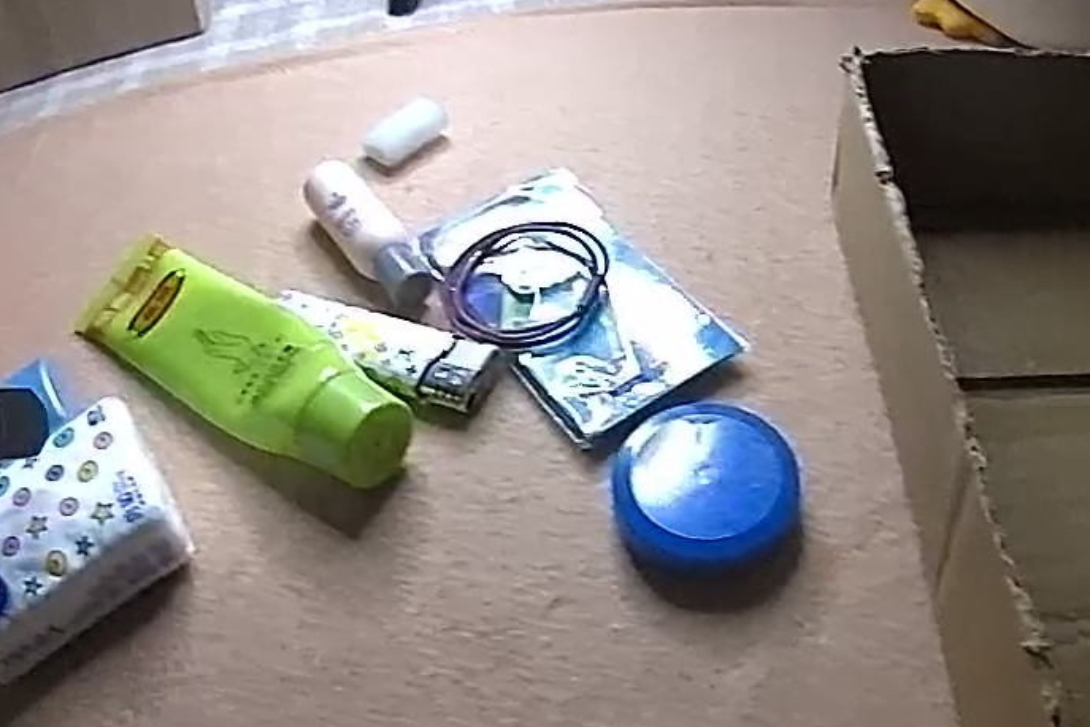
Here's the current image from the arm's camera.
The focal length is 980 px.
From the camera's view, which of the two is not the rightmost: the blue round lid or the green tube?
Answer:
the green tube
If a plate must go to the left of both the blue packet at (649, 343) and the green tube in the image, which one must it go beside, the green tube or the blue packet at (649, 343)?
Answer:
the green tube
